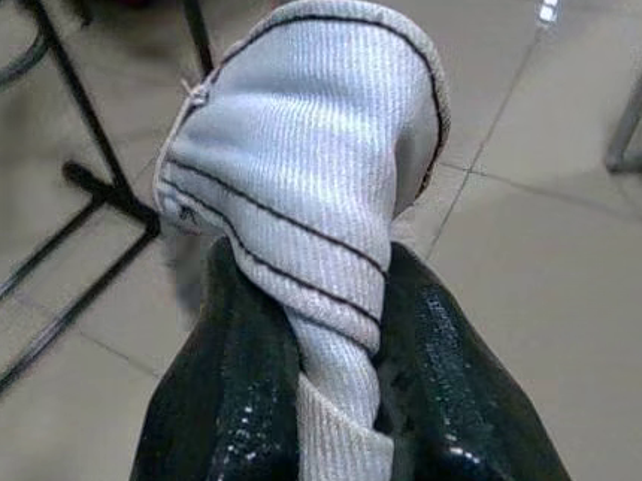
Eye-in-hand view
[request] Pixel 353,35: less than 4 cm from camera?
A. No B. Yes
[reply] A
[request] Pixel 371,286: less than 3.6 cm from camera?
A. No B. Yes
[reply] A
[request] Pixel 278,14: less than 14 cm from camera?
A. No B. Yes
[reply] B
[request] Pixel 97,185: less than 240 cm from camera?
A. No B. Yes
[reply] B
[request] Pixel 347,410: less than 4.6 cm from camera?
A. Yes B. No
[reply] B
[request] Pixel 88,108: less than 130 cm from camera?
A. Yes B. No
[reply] A
